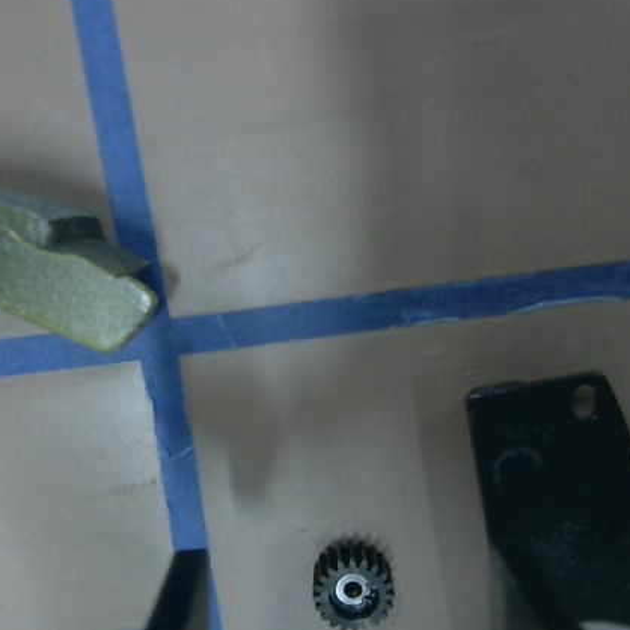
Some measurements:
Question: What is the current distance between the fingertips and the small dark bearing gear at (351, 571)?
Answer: Approx. 2.8 cm.

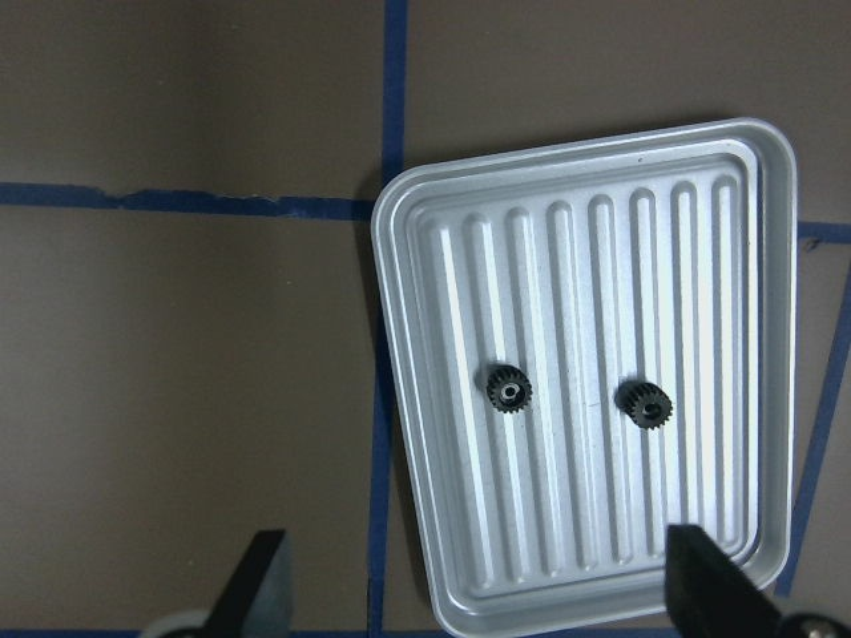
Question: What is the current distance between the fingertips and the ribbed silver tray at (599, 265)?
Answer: Approx. 17.8 cm.

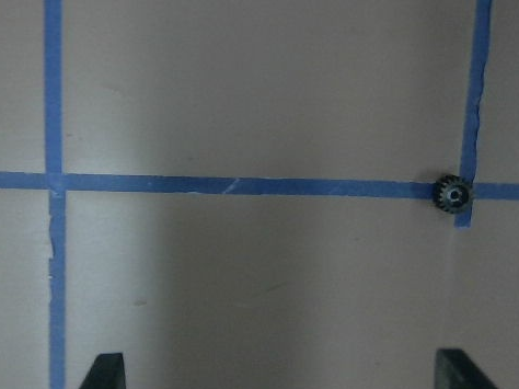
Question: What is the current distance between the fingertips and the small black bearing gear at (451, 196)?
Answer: Approx. 18.4 cm.

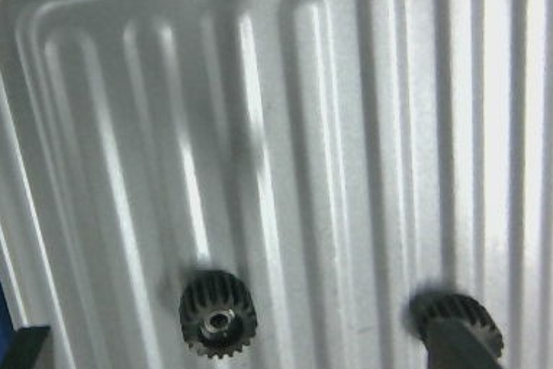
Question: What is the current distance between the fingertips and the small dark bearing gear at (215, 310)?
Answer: Approx. 2.7 cm.

